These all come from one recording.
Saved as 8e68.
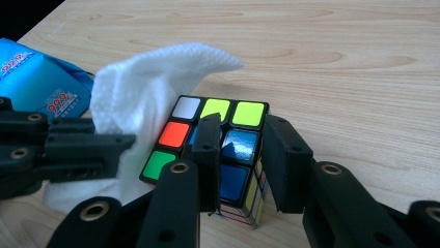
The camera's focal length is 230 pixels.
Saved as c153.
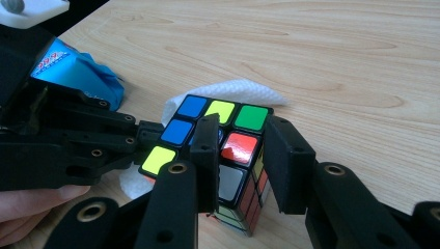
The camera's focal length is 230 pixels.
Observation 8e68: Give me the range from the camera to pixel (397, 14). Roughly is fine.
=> 8 in
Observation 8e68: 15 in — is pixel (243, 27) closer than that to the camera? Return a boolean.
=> true
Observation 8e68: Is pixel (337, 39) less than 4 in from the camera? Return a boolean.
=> false
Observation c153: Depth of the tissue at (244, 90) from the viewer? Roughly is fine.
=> 7 in
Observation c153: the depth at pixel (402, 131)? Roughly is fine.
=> 6 in
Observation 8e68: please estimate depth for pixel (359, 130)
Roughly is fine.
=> 6 in
